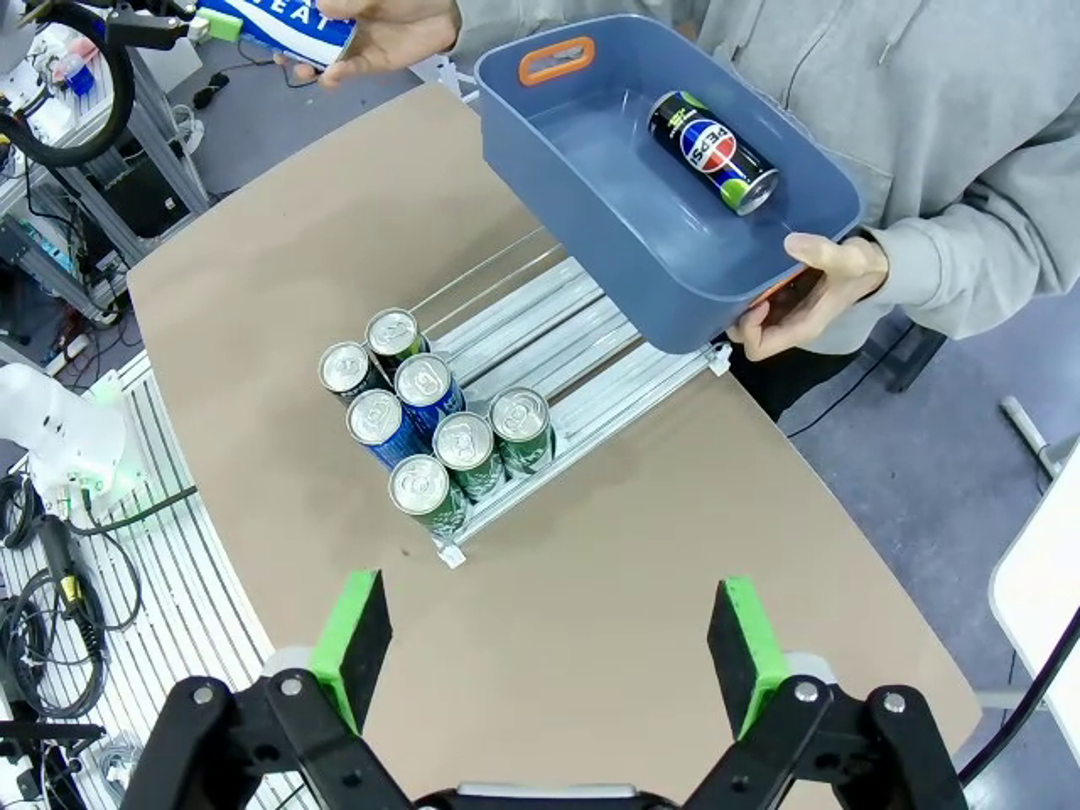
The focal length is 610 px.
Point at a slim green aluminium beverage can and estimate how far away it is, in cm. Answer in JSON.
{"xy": [518, 409], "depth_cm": 52.0}
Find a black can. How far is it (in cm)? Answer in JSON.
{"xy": [684, 125], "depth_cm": 45.4}
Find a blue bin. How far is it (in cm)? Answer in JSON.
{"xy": [567, 93], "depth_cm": 49.6}
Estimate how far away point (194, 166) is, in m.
2.005
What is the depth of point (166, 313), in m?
0.752
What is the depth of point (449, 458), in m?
0.507
